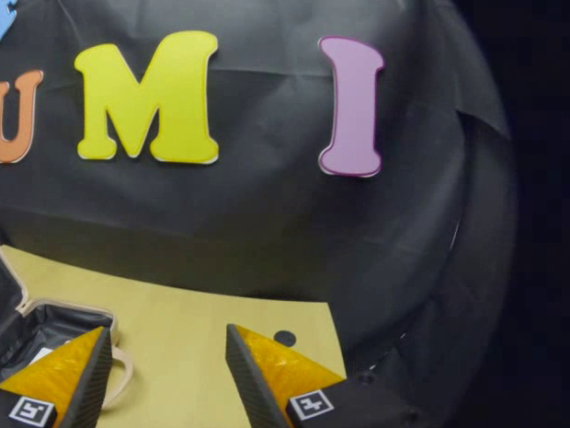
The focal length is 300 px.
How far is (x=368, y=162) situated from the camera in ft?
2.267

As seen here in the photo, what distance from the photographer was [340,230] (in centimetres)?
74.2

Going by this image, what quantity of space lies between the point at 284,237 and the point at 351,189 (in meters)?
0.210

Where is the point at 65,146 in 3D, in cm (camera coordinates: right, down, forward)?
(-55.2, -22.0, 62.1)

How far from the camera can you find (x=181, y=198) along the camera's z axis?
0.687 metres

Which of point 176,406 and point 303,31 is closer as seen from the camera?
point 176,406

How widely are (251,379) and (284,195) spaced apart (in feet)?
1.981

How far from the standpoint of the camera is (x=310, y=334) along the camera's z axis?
2.262 feet

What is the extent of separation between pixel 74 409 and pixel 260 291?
2.436 feet

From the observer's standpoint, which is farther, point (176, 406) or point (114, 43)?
point (114, 43)

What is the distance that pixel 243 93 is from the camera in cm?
62.4

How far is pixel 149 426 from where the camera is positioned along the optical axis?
0.341m

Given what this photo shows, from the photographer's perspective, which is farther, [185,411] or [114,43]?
[114,43]

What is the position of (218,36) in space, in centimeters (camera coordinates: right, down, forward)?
(-10.2, -46.2, 57.8)

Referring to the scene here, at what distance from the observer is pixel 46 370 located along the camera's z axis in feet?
0.243

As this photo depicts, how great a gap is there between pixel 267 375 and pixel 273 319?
64.8 cm

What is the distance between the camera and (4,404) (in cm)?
4.2

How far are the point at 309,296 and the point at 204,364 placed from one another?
0.364 meters

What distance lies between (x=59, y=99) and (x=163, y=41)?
1.096 feet

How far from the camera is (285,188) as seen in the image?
0.692 m

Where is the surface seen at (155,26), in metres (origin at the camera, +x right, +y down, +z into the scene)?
(-0.244, -0.524, 0.553)
